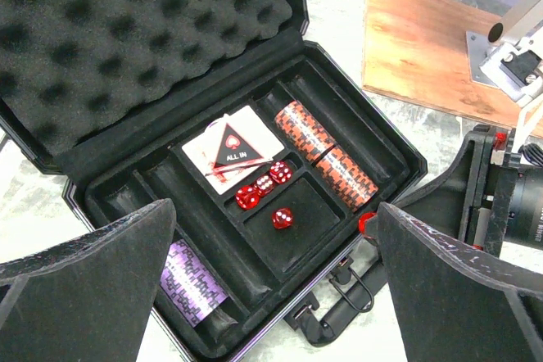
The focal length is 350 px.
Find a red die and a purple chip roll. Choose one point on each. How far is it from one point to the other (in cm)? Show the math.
Red die: pixel (247, 197), depth ≈ 36.3 cm
Purple chip roll: pixel (194, 291), depth ≈ 30.3 cm
Gap in the image plane ≈ 8.5 cm
Depth gap = 36.3 - 30.3 = 6.0 cm
Distance = √(gap in the image plane² + depth gap²) = √(8.5² + 6.0²) = 10.4 cm
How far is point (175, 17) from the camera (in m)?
0.331
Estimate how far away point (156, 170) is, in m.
0.368
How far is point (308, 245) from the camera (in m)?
0.382
